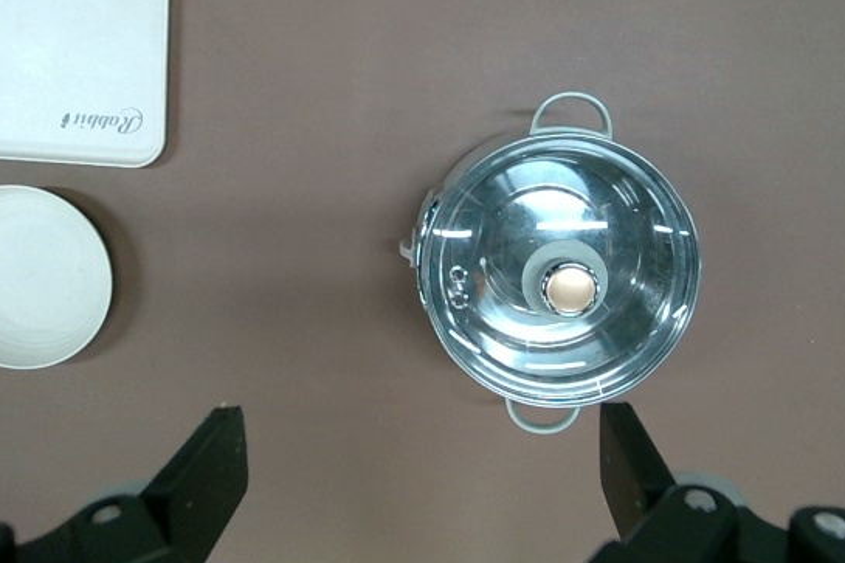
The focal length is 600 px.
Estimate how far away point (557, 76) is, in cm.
62.9
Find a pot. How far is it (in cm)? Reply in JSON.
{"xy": [554, 255], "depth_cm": 48.6}
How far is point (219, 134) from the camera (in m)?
0.636
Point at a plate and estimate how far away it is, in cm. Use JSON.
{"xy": [36, 264], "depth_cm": 64.8}
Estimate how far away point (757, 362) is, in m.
0.657
